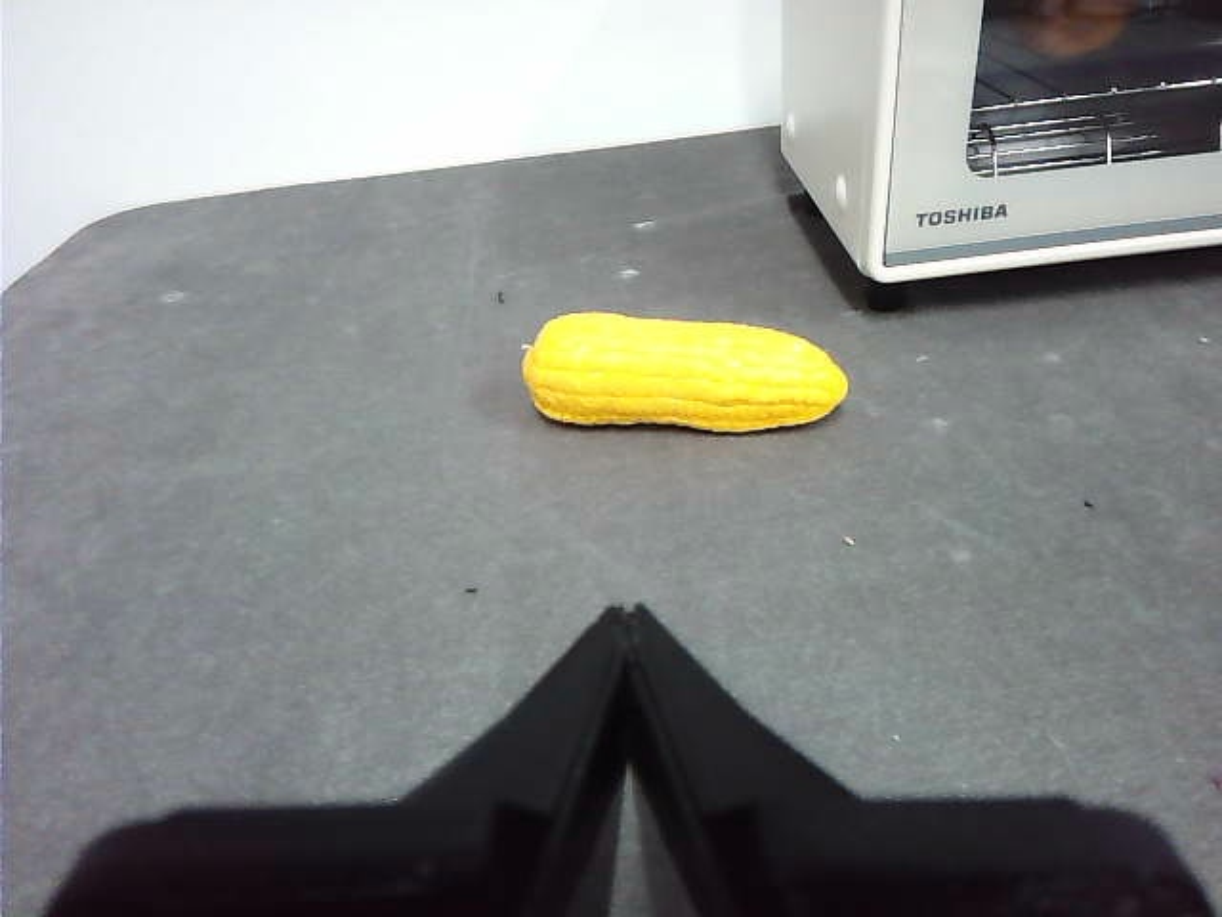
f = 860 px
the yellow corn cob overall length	13.5 cm.
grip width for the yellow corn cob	4.3 cm.
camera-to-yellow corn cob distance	35.7 cm.
